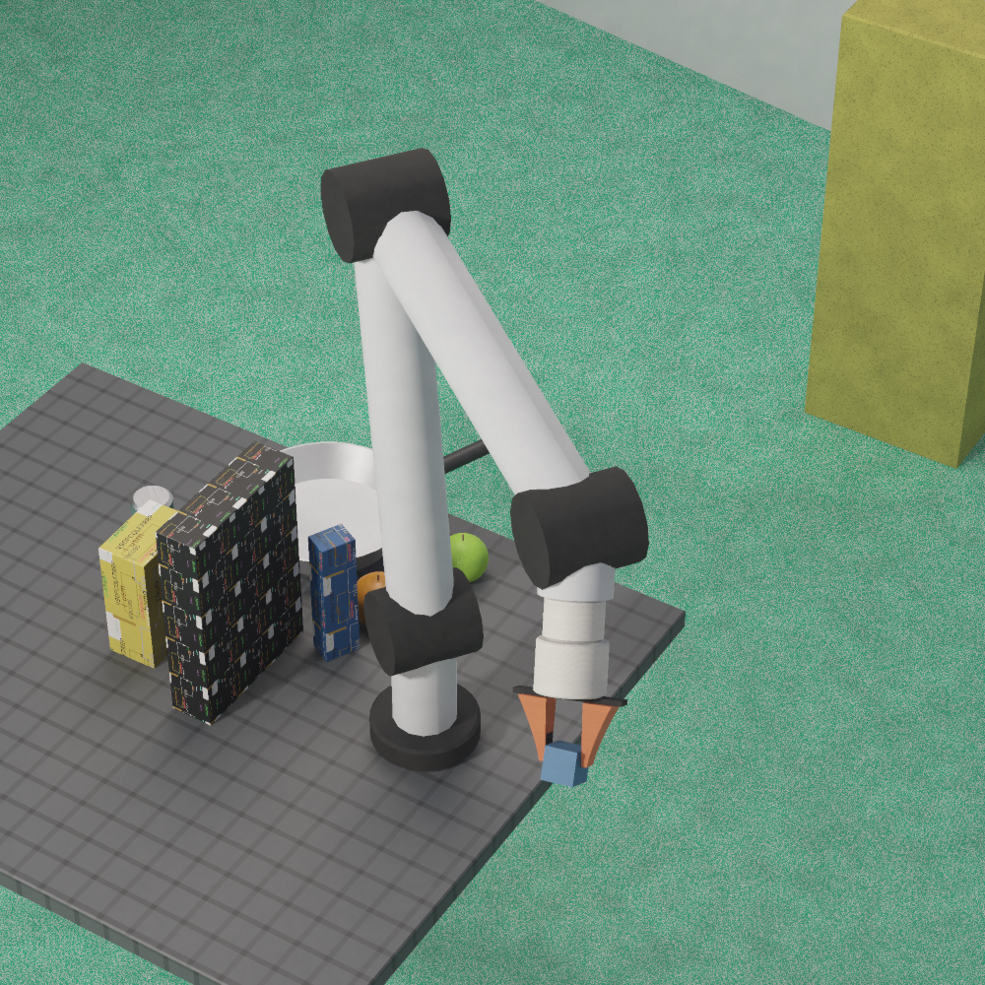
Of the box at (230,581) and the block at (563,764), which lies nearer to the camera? The block
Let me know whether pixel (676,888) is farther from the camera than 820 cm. Nope
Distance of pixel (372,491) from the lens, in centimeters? 371 cm
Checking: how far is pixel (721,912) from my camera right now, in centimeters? 410 cm
